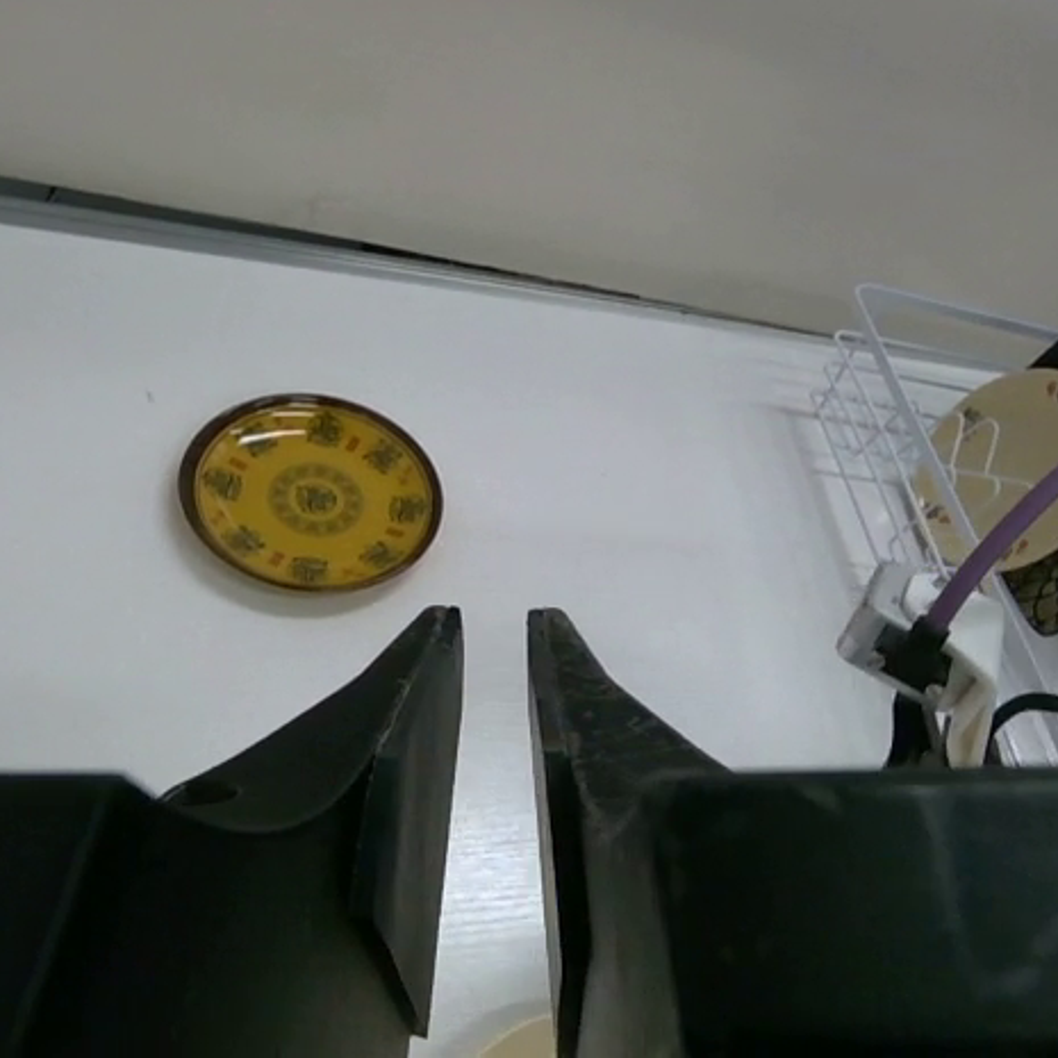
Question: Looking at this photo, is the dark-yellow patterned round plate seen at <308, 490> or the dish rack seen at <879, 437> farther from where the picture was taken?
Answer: the dish rack

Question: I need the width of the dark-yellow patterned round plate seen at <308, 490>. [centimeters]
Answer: roughly 14 cm

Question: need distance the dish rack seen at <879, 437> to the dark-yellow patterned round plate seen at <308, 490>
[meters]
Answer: roughly 0.47 m

